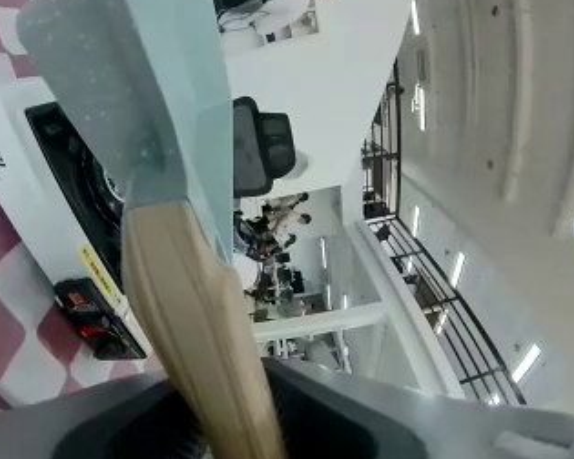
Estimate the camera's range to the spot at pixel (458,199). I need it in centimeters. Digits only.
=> 678.7
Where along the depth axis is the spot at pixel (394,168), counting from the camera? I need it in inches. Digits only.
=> 243.3
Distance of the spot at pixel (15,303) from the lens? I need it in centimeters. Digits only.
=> 18.1
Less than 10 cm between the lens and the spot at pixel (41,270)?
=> No
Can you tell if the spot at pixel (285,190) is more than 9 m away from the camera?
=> No
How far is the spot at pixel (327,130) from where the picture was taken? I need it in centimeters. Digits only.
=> 355.6
